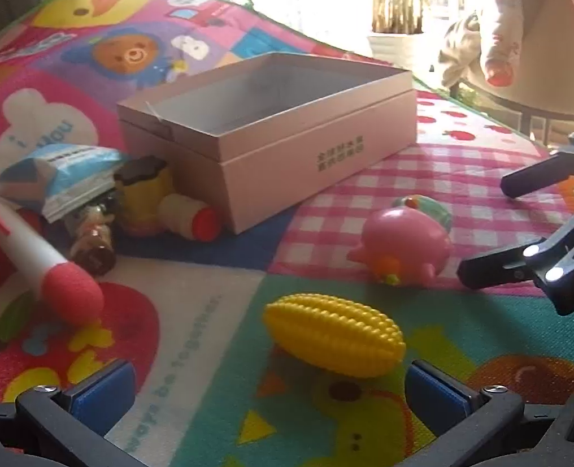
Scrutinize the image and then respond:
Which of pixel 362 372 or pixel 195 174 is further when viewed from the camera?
pixel 195 174

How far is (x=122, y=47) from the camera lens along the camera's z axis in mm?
474

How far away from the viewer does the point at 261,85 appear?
1.539 ft

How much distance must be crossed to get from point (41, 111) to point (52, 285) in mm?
281

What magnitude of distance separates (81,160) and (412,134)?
279 millimetres

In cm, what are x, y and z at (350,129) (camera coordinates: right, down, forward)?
(4.7, -7.8, 30.6)

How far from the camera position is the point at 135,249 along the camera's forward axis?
0.281 metres

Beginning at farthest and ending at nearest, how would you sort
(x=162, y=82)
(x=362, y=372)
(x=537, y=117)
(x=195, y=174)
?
1. (x=537, y=117)
2. (x=162, y=82)
3. (x=195, y=174)
4. (x=362, y=372)

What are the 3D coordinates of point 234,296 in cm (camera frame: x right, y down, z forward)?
(-2.9, 3.5, 23.0)

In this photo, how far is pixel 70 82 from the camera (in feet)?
1.384

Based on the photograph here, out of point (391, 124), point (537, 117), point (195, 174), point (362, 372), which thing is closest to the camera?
point (362, 372)

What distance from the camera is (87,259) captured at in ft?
0.820

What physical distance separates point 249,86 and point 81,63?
0.209 m

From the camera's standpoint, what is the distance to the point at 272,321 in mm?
182

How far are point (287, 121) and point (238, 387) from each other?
0.556 ft

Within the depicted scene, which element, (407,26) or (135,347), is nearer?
(135,347)

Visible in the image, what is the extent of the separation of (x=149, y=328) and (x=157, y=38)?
43.9cm

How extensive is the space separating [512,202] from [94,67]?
463 mm

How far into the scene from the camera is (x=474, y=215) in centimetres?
26.5

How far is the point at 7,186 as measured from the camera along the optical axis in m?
0.298

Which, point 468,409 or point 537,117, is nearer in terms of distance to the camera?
point 468,409

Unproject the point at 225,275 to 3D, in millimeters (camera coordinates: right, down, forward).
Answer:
(-36, 24, 247)

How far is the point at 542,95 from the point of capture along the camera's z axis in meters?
0.823
